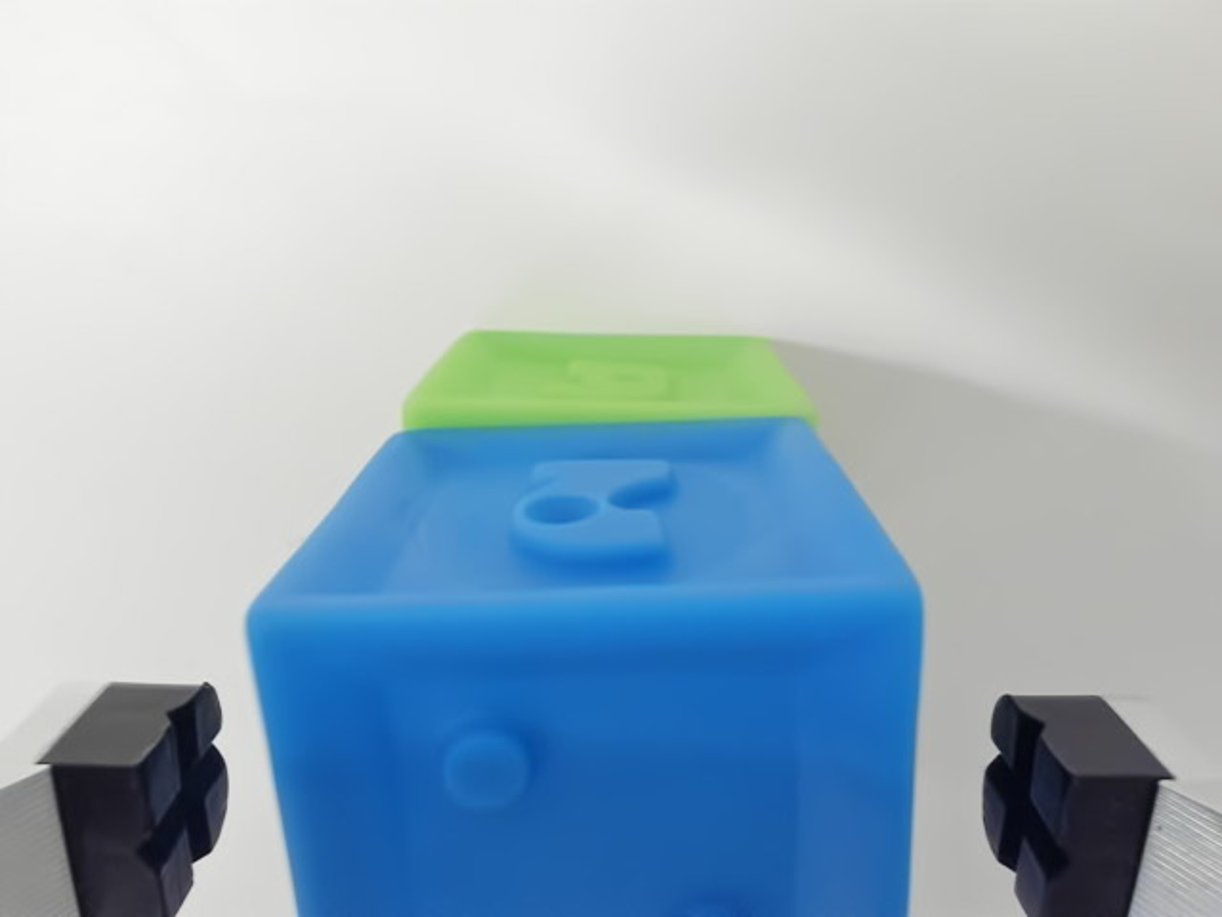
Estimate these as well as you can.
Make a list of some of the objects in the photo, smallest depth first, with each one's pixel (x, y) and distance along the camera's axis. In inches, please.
- blue toy block: [665, 669]; 3.1 in
- green toy block: [487, 379]; 5.5 in

